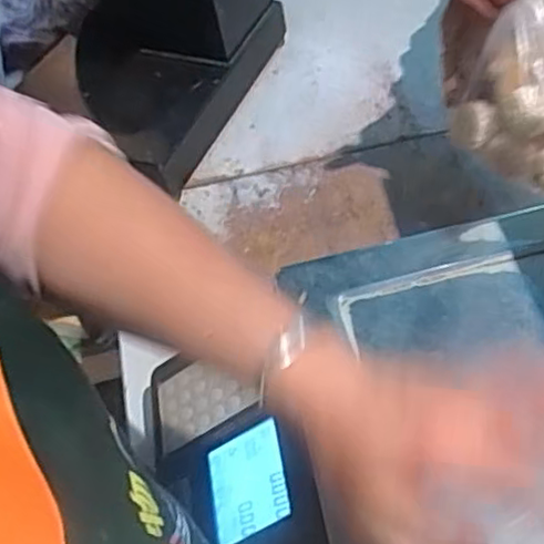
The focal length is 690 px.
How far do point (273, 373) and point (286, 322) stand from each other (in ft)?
0.093

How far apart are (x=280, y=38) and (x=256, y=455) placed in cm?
67.8

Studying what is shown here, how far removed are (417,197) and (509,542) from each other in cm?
46.8

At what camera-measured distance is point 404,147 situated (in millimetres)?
859

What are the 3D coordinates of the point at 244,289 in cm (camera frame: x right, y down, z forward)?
(-1.2, 1.0, 37.2)

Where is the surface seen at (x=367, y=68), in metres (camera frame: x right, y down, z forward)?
(0.137, -0.284, 0.972)

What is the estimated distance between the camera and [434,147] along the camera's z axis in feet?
2.791

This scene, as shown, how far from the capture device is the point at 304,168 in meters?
0.859

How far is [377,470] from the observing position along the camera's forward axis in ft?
1.037

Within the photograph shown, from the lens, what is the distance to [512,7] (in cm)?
59.4

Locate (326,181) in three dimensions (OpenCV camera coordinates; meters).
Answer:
(0.069, -0.109, 0.841)

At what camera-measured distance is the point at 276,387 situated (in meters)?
0.352

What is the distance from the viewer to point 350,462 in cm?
32.3

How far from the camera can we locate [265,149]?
0.897m

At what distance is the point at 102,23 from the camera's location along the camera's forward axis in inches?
40.44
